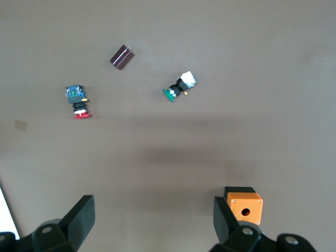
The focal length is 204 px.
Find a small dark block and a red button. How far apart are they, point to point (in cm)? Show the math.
Small dark block: at (121, 57), depth ≈ 46.3 cm
Red button: at (77, 102), depth ≈ 48.8 cm
Offset in the image plane ≈ 15.0 cm
Depth offset = 48.8 - 46.3 = 2.5 cm
Straight-line distance = sqrt(offset in the image plane^2 + depth offset^2) = sqrt(15.0^2 + 2.5^2) = 15.2 cm
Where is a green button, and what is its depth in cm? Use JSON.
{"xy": [179, 88], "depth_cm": 47.6}
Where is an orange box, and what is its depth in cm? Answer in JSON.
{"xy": [244, 205], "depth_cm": 49.8}
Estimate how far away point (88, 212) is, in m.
0.140
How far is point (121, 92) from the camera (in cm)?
50.0
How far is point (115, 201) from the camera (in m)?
0.561
